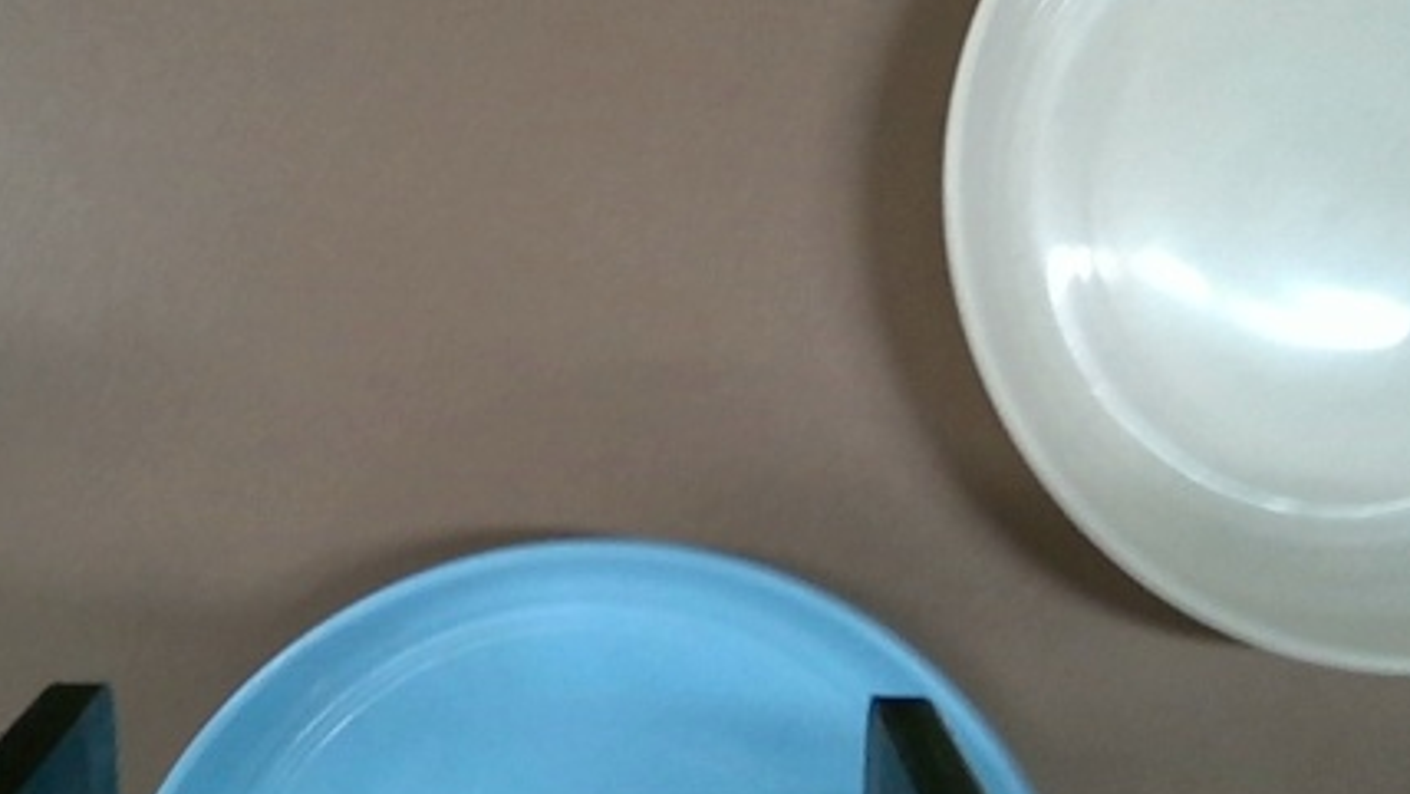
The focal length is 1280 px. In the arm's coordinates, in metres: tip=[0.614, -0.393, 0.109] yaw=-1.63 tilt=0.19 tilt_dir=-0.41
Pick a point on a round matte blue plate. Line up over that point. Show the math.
Round matte blue plate: pixel (502, 706)
Spot straight below the gripper: (494, 621)
Error right in the picture ≈ 0.001 m
Error up in the picture ≈ -0.020 m
Picture right, in the arm's axes = (cos(yaw), sin(yaw)) = (cos(-1.63), sin(-1.63)) = (-0.059, -0.998)
Picture up, in the arm's axes = (-sin(yaw), cos(yaw)) = (0.998, -0.059)
Move = error right * picture right + error up * picture up = 0.001 * (-0.059, -0.998) + (-0.020) * (0.998, -0.059) = (-0.020, 0.000) m
Goal = tip + move = (0.614, -0.393) + (-0.020, 0.000) = (0.594, -0.393) m
Distance to move = sqrt((-0.020)^2 + 0.000^2) = 0.02000 m
Lined up to begin with (within 0.02 m)? 0.02000 >= 0.02, so no
